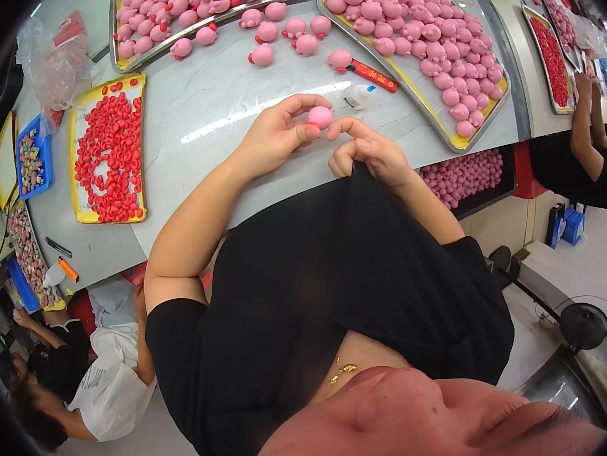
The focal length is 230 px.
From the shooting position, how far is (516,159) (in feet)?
2.402

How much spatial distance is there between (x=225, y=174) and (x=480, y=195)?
1.054 meters

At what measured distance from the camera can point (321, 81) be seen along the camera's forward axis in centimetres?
28.3

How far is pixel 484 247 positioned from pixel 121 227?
2.424 meters

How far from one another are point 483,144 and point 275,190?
40.8cm

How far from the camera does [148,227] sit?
0.337 metres

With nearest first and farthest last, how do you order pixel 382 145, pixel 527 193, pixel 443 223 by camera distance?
pixel 382 145
pixel 443 223
pixel 527 193

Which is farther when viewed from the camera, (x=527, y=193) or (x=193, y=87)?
(x=527, y=193)

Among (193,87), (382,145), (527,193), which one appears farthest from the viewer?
(527,193)

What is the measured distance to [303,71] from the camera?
0.902 ft

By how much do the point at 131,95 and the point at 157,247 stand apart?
0.249 meters

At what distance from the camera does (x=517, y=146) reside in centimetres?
67.3

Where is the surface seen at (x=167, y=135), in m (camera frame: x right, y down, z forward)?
(-0.206, -0.138, 0.286)

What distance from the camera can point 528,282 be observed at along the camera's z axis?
4.192 feet

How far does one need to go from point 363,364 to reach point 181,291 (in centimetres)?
23.4

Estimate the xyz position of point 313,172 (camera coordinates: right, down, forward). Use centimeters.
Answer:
(1.3, -7.7, 31.3)

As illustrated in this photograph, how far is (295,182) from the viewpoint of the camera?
31.5 centimetres

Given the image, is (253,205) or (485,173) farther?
(485,173)

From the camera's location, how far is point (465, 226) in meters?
1.308

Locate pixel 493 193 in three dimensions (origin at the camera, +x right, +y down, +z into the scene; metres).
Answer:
(0.870, -0.161, 0.799)

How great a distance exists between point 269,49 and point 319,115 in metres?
0.127

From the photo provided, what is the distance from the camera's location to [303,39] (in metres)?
0.239
